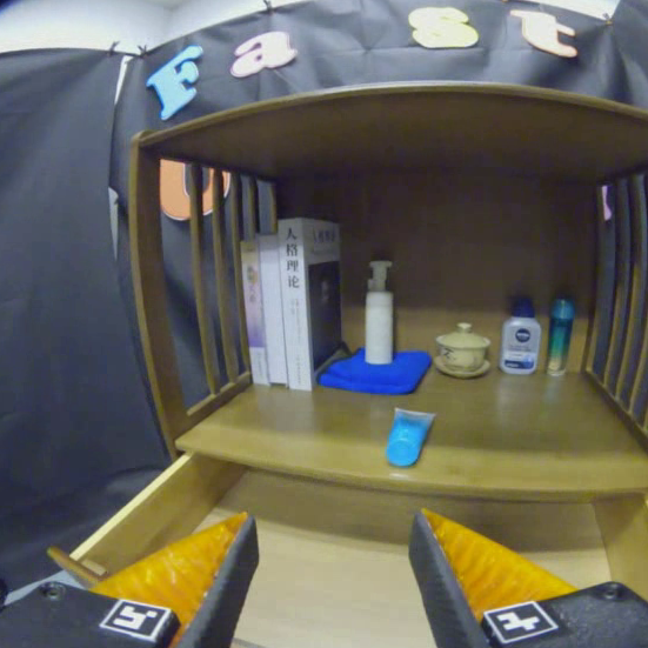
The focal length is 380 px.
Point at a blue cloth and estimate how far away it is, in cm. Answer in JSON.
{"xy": [351, 374], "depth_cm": 54.5}
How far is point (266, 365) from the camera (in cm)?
55.2
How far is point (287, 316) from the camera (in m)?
0.51
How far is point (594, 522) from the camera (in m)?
0.35
